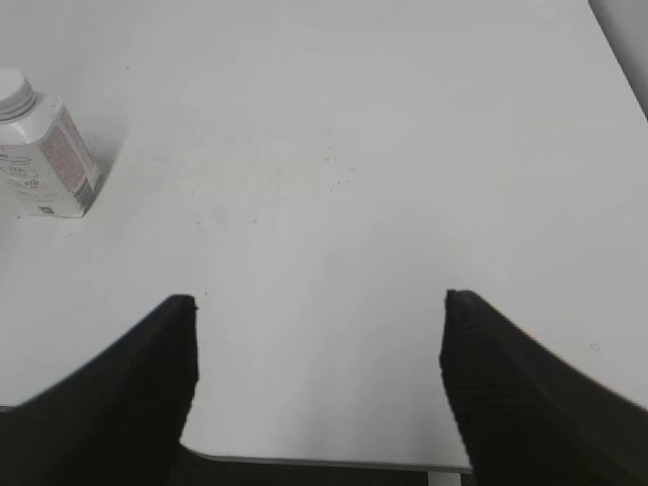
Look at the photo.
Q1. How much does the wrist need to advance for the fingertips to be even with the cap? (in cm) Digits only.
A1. 26.6

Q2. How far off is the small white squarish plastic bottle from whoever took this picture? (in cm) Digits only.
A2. 38.3

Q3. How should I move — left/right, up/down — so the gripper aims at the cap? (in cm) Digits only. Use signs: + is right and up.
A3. -21.0, 1.1

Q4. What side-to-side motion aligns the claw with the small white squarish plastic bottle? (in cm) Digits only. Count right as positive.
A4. -20.4

